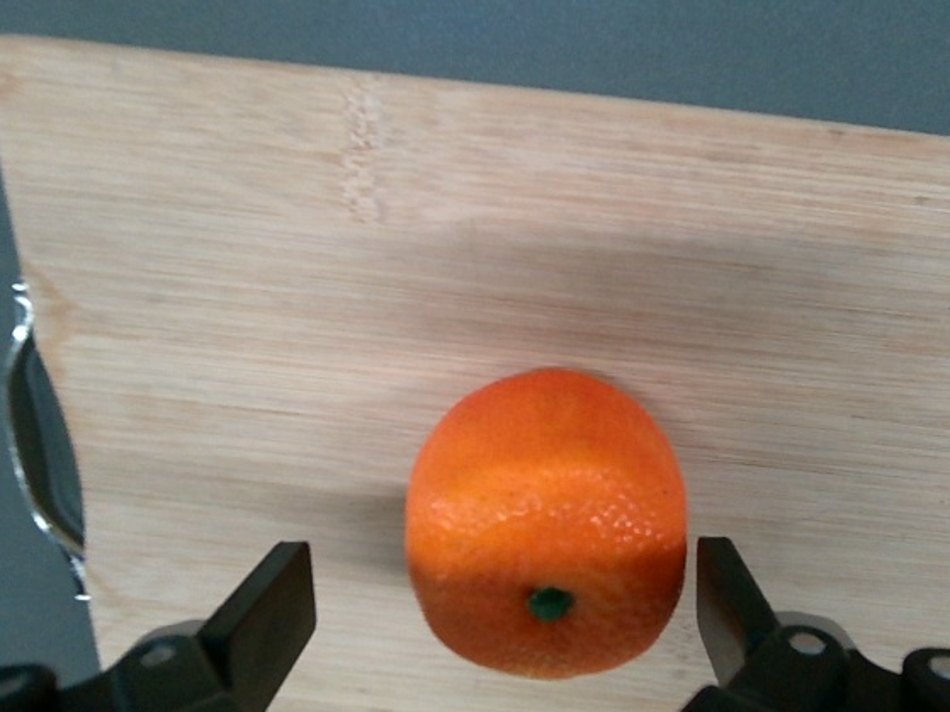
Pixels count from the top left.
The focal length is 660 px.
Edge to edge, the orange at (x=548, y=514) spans 6 cm.
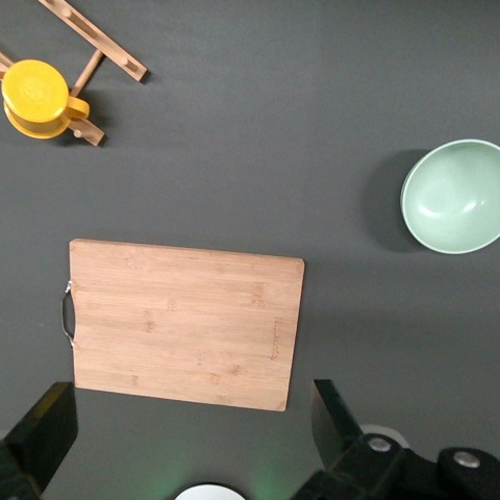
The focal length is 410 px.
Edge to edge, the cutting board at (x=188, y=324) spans 33 cm.
